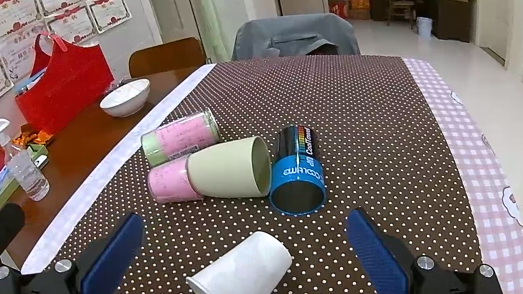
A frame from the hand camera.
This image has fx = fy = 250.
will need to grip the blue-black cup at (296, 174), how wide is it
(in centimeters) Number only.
6.0
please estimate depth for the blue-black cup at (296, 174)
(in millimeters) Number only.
269
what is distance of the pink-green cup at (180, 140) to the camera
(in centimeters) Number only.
40.6
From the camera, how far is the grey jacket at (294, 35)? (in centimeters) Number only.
91.8
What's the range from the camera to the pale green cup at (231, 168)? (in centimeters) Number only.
29.8
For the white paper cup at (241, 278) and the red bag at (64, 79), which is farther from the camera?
red bag
